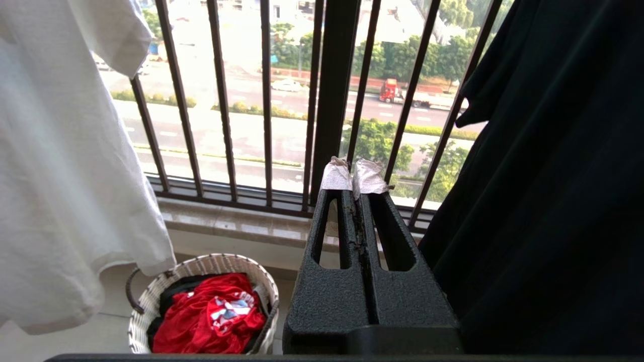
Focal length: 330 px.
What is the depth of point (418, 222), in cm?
115.4
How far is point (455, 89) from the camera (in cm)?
80.5
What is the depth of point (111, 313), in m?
1.21
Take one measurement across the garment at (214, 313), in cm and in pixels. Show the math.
Actual span ~ 25.3 cm
Edge pixels: (166, 313), (262, 313)
Apparent span = 262 - 166 = 96 px
